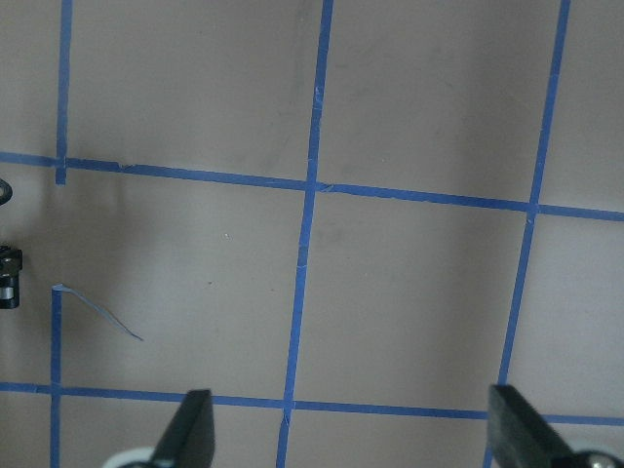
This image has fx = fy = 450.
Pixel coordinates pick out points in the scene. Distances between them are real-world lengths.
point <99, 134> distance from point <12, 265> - 5.9 in.
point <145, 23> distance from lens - 16.9 in.
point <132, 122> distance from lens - 17.4 in.
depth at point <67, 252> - 18.0 in.
